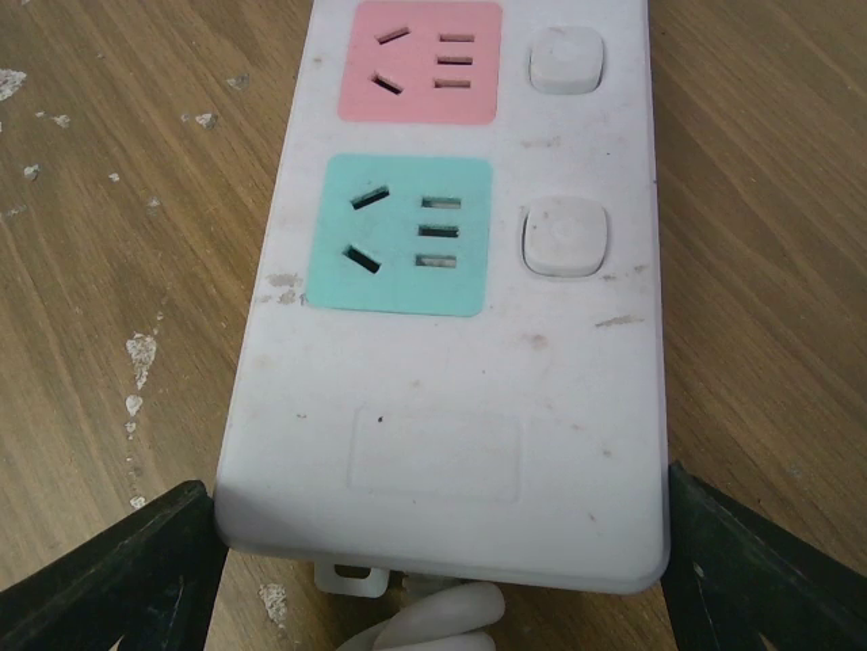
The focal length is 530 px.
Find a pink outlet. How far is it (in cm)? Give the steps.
Pixel: (423, 61)
Opposite edges: (347, 59), (499, 63)
Size in the image = √((499 − 347)² + (63 − 59)²) = 152 px
Real size ≈ 3.3 cm
Depth = focal length × real size ÷ size in the image = 530 × 3.3 ÷ 152 = 11.5 cm
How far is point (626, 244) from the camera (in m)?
0.098
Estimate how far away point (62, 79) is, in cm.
15.7
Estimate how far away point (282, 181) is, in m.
0.107
